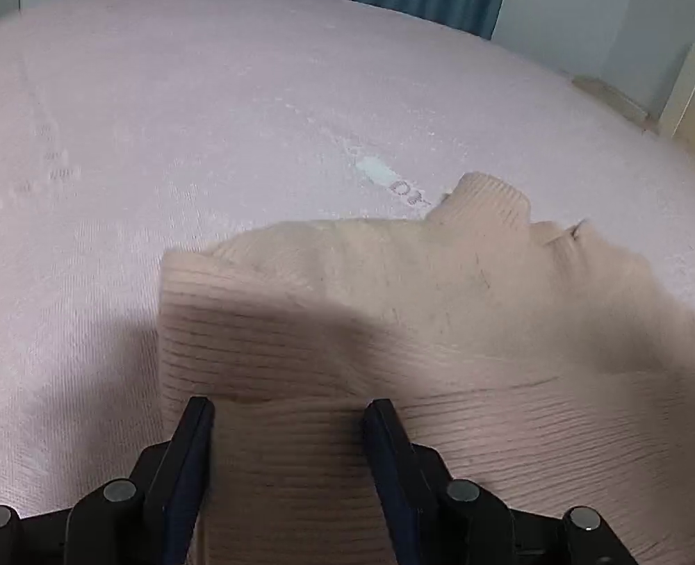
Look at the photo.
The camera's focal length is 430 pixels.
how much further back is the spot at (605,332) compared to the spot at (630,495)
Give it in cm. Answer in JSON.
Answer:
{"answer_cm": 7.3}
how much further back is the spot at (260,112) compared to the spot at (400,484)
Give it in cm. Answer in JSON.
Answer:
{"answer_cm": 22.6}
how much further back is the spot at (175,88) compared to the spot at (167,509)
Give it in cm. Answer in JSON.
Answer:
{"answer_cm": 24.7}
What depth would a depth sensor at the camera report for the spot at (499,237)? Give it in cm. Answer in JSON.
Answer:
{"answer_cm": 22.5}
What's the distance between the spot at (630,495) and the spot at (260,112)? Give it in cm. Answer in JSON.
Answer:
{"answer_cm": 33.2}
